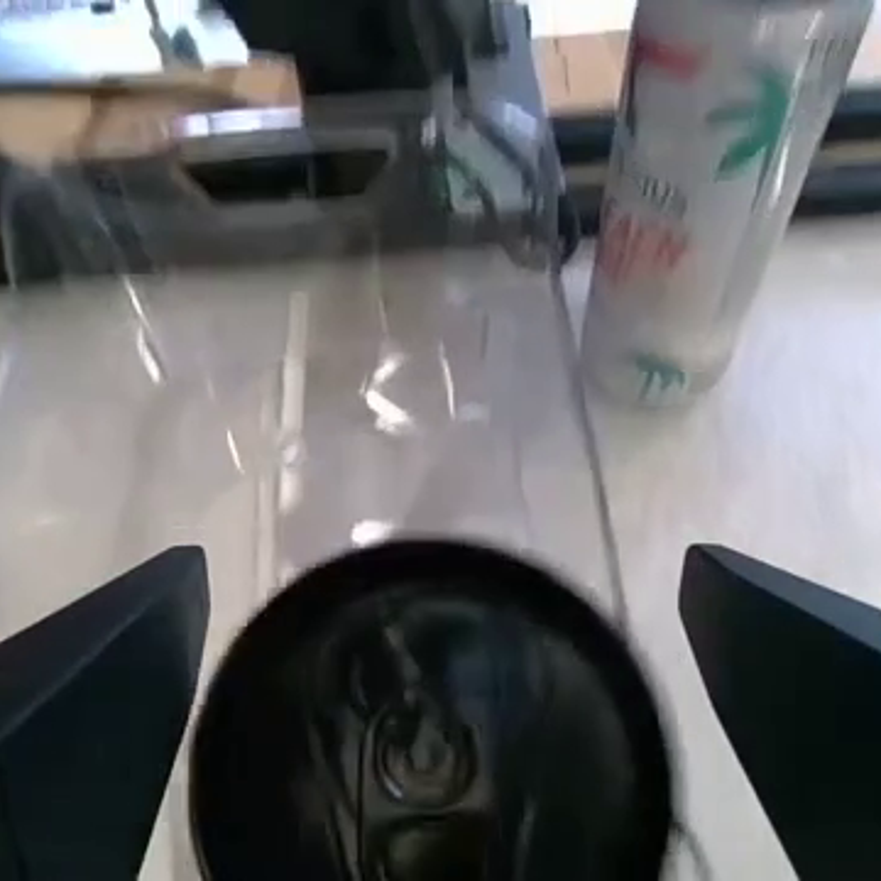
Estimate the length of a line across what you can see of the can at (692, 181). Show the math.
True size: about 5.5 cm
Edges: (612, 155), (791, 214)
Size in the image = sqrt((791 - 612)^2 + (214 - 155)^2) = 188 px
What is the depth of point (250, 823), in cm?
8.6
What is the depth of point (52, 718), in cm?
6.6
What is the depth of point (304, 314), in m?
0.348
